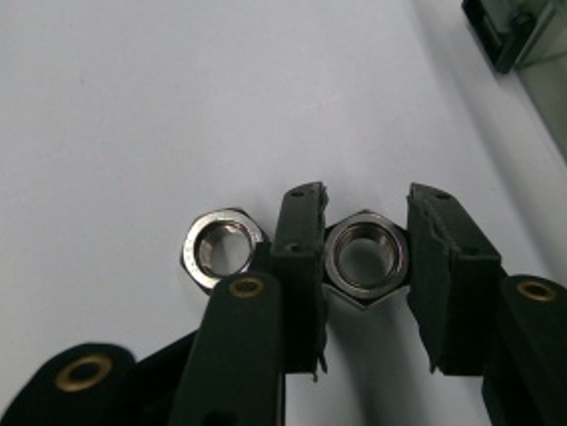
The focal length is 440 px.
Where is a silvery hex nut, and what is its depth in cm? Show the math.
Pixel: (218, 223)
Edges: (191, 274), (248, 216)
Size in pixels = √((248 - 191)² + (274 - 216)²) = 81 px
Physical size ≈ 2.0 cm
Depth = focal length × physical size / size in pixels = 440 × 2.0 / 81 = 10.9 cm
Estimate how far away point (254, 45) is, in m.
0.141
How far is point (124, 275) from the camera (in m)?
0.116
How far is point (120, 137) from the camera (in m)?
0.130
